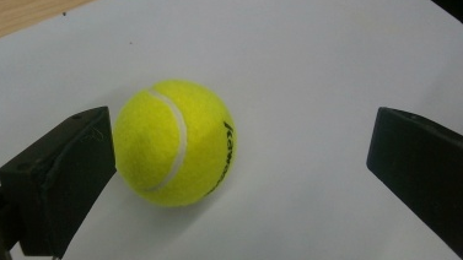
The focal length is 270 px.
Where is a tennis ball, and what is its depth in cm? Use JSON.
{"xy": [173, 130], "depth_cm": 11.8}
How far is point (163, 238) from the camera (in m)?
0.157
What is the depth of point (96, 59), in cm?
20.0
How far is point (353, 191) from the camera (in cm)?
20.0
